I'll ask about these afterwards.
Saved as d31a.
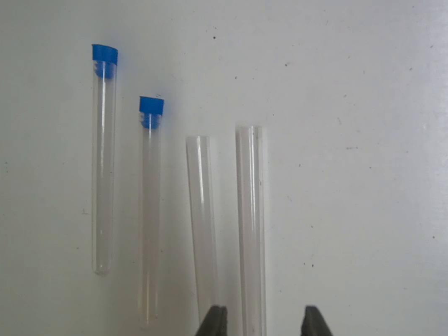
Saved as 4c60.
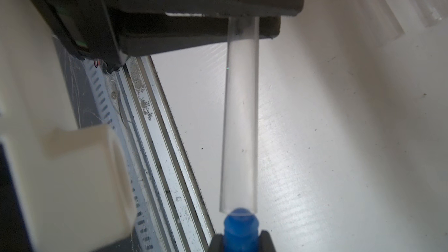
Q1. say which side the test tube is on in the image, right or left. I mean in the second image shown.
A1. right

